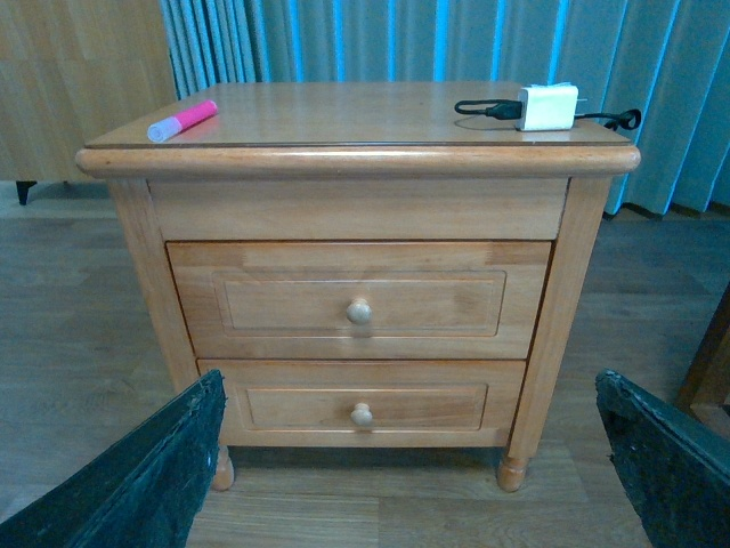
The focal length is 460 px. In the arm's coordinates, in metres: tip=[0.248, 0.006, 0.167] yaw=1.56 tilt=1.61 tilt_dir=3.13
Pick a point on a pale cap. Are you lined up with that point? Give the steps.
Pale cap: pixel (164, 129)
Spot straight below the gripper: below the picture
Error right in the picture ≈ -0.186 m
Error up in the picture ≈ 0.335 m
Picture right, in the arm's axes = (cos(yaw), sin(yaw)) = (cos(1.56), sin(1.56)) = (0.011, 1.000)
Picture up, in the arm's axes = (-sin(yaw), cos(yaw)) = (-1.000, 0.011)
Move = error right × picture right + error up × picture up = -0.186 × (0.011, 1.000) + 0.335 × (-1.000, 0.011) = (-0.337, -0.182) m
Target = tip + move = (0.248, 0.006) + (-0.337, -0.182) = (-0.089, -0.176) m
Distance to move = √((-0.337)² + (-0.182)²) = 0.383 m
Lined up (within 0.02 m)? 0.383 ≥ 0.02, so no
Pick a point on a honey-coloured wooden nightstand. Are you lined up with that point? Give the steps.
Honey-coloured wooden nightstand: pixel (343, 210)
Spot straight below the gripper: below the picture
Error right in the picture ≈ -0.030 m
Error up in the picture ≈ 0.315 m
Picture right, in the arm's axes = (cos(yaw), sin(yaw)) = (cos(1.56), sin(1.56)) = (0.011, 1.000)
Picture up, in the arm's axes = (-sin(yaw), cos(yaw)) = (-1.000, 0.011)
Move = error right × picture right + error up × picture up = -0.030 × (0.011, 1.000) + 0.315 × (-1.000, 0.011) = (-0.315, -0.027) m
Target = tip + move = (0.248, 0.006) + (-0.315, -0.027) = (-0.067, -0.021) m
Distance to move = √((-0.315)² + (-0.027)²) = 0.316 m
Lined up (within 0.02 m)? 0.316 ≥ 0.02, so no
